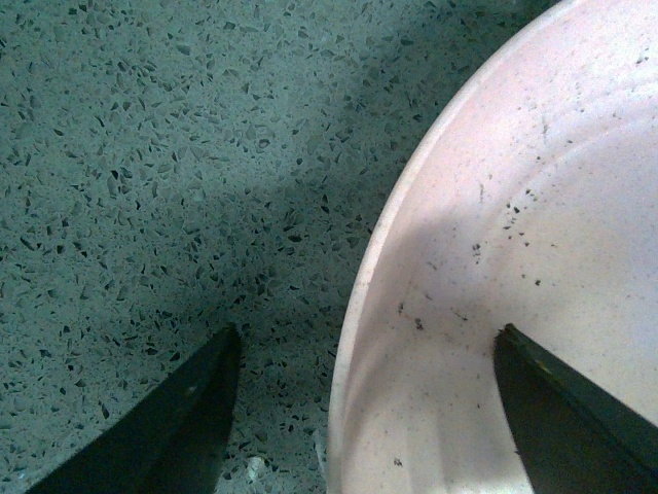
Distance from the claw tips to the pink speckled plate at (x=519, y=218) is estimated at 5.3 cm.
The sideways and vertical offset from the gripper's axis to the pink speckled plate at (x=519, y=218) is 4.2 cm to the right and 2.3 cm up.
